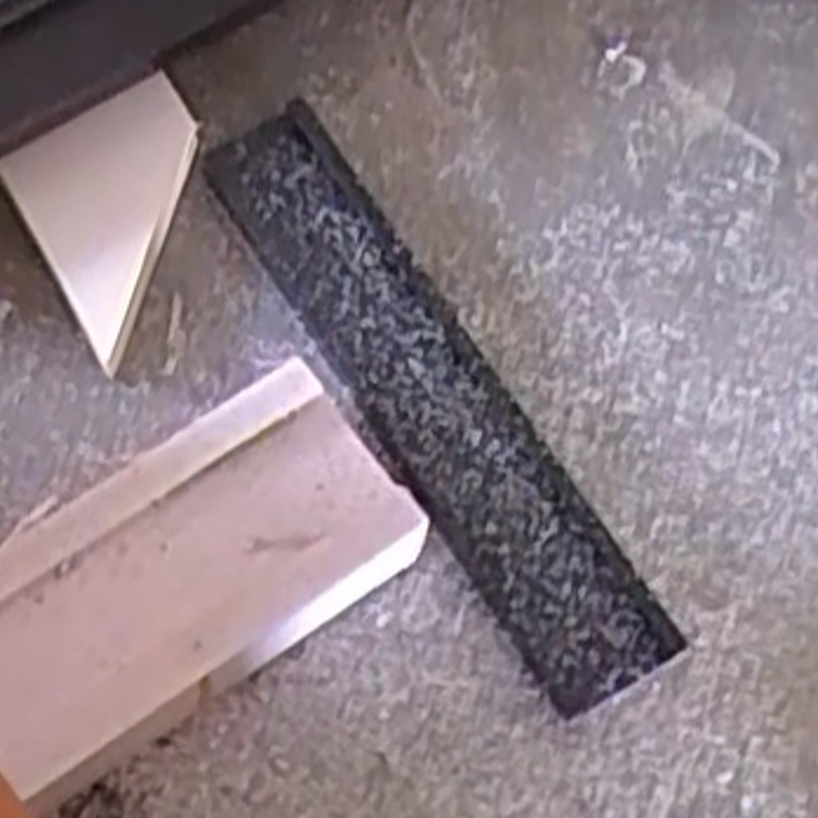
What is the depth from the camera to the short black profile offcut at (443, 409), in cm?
55.7
